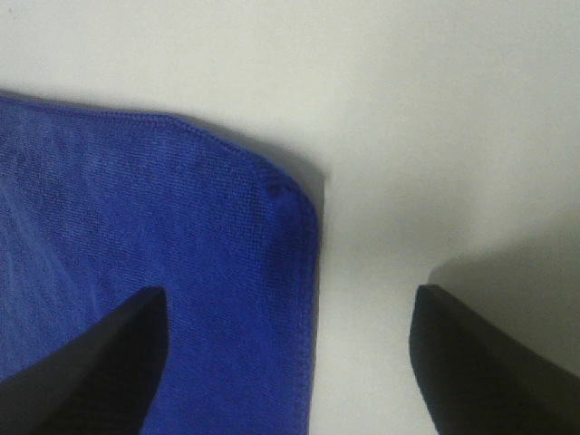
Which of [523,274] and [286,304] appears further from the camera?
[286,304]

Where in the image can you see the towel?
[163,236]

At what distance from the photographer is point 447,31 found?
0.11 meters

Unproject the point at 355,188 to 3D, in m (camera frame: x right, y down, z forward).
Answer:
(0.020, -0.004, 0.135)

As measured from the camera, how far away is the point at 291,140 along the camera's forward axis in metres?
0.14

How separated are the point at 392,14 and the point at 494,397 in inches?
3.54

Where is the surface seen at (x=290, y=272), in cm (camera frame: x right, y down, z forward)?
(0.0, 2.3, 14.7)

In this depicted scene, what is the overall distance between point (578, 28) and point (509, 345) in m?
0.07

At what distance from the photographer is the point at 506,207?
4.54 inches

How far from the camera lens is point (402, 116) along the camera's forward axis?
123 millimetres

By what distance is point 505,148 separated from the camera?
4.39 inches

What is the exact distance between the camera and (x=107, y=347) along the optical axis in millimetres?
85

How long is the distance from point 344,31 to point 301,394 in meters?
0.12

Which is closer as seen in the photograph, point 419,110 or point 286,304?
point 419,110

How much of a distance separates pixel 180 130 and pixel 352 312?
0.09 m

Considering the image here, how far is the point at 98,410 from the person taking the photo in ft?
0.26

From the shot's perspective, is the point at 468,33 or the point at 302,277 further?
the point at 302,277

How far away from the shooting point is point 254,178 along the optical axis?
0.14 metres
